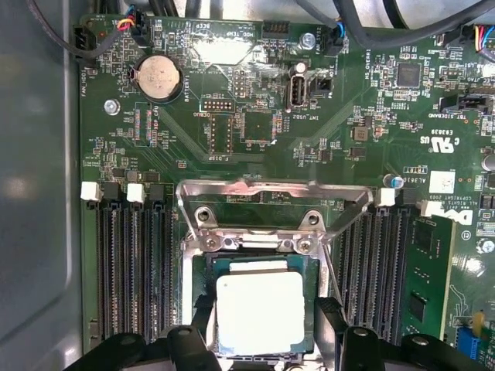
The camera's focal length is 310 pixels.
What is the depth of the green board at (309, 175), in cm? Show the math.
Real span ~ 20.8 cm
Edges: (80, 151), (480, 194)
Apparent span = sqrt((480 - 80)**2 + (194 - 151)**2) = 402 px
Distance from the camera = focal length * real span / apparent span = 310 * 20.8 / 402 = 16.0 cm
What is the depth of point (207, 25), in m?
0.149
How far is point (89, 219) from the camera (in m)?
0.155
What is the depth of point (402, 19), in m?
0.152
